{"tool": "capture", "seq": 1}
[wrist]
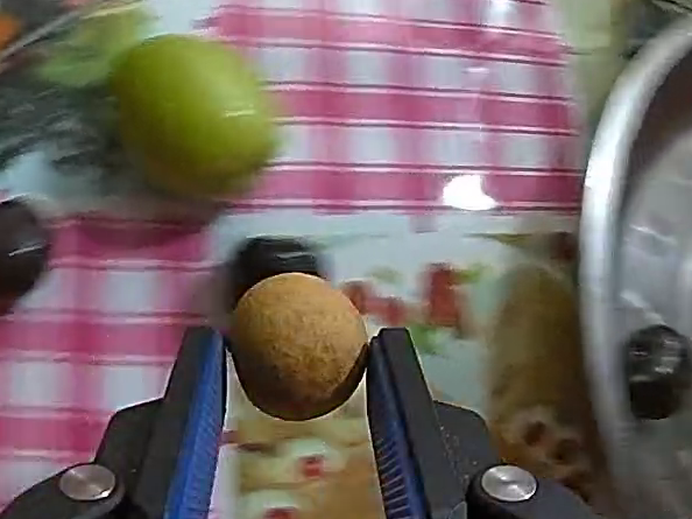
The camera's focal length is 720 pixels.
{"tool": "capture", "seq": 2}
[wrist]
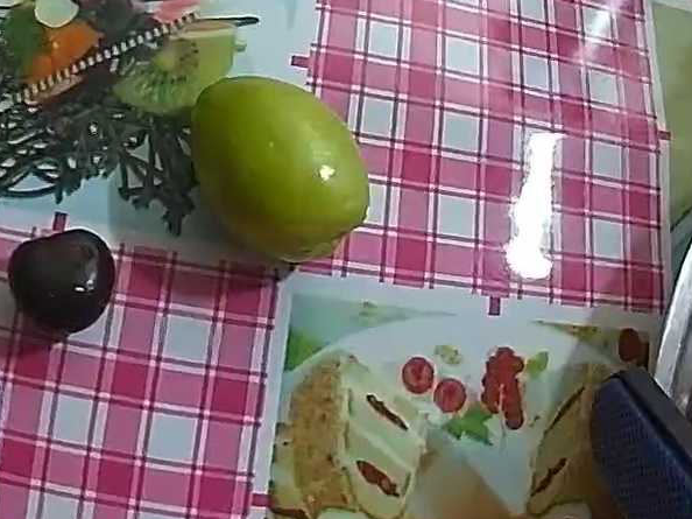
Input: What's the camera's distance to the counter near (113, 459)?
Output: 170 mm
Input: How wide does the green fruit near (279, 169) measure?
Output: 51 mm
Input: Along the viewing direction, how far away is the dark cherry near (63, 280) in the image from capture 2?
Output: 166 mm
